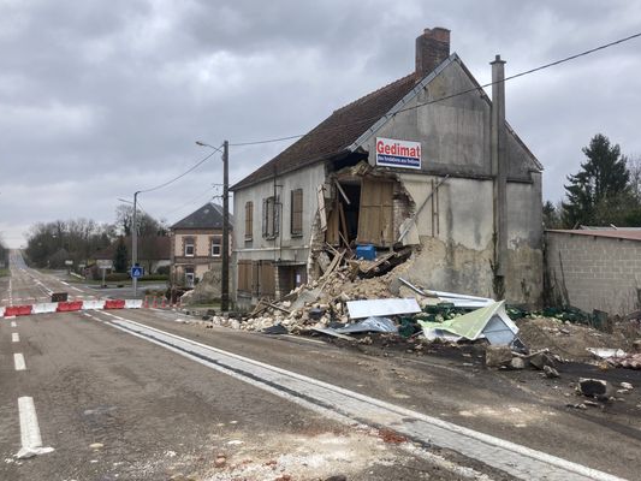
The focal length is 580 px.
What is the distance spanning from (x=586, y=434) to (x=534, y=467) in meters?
1.42

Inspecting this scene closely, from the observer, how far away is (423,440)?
5.53m

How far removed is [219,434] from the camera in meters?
5.83

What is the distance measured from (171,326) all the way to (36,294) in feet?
142

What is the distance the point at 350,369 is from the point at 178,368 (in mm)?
2876

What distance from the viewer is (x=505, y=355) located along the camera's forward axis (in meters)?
10.2

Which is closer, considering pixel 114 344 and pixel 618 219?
pixel 114 344

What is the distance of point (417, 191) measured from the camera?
806 inches

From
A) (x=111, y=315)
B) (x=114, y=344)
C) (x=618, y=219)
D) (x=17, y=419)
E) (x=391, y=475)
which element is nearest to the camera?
(x=391, y=475)

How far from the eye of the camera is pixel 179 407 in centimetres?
704

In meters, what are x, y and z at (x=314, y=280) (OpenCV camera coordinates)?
(-0.21, 1.42, 20.57)

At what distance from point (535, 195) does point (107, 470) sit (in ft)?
69.7

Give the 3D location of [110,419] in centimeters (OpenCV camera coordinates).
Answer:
(-234, 199, 657)

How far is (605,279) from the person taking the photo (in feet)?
63.4

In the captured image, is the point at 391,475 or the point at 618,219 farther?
the point at 618,219

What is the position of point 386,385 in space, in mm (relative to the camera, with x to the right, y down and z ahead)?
(958, 2097, 8442)

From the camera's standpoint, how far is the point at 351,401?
726 centimetres

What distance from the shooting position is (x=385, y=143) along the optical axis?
2005cm

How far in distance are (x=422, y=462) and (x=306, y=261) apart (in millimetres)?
17721

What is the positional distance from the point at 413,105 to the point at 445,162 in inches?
94.5

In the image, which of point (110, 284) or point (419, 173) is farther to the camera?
point (110, 284)

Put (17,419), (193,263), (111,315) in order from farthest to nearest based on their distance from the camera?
1. (193,263)
2. (111,315)
3. (17,419)
